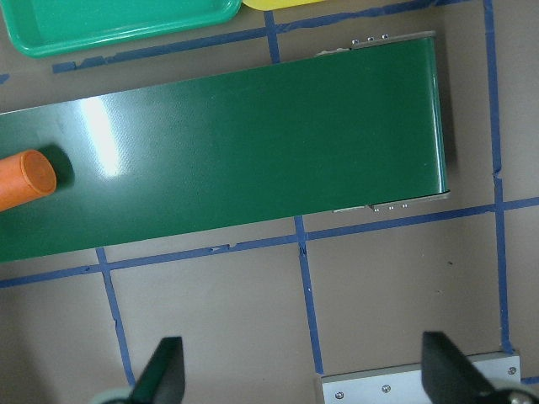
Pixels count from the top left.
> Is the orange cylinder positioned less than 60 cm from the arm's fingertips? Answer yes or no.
yes
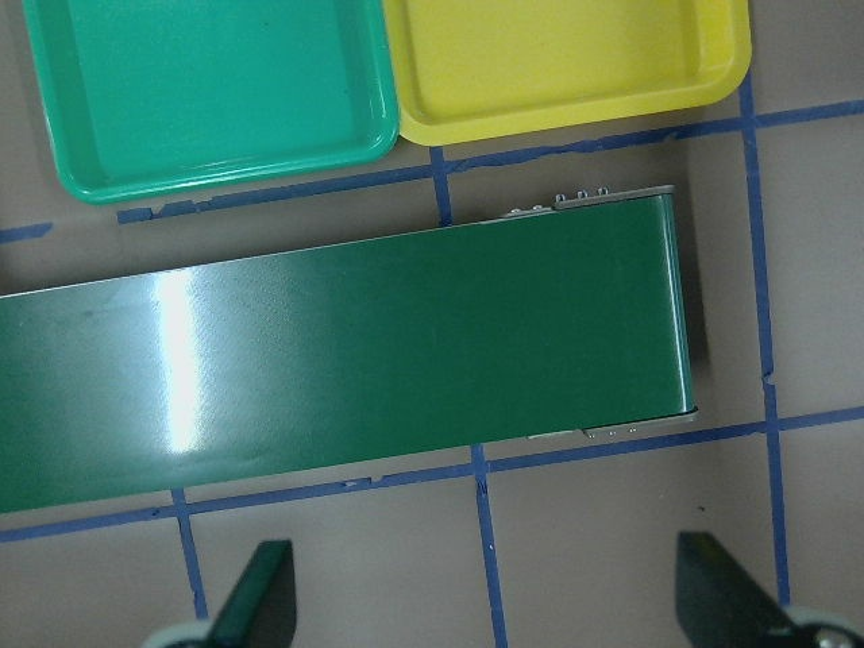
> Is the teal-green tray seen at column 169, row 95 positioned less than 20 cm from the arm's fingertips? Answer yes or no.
no
